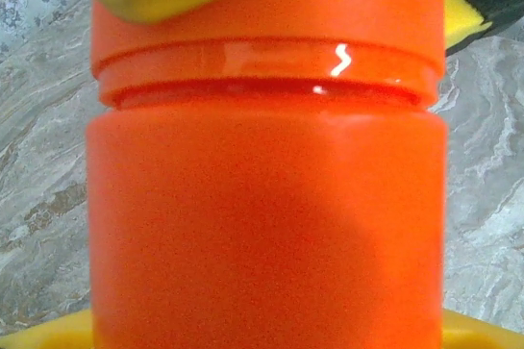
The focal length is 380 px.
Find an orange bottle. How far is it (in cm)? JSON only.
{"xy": [265, 156], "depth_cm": 4.4}
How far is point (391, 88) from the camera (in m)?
0.050
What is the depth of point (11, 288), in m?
0.311
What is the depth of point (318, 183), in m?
0.044
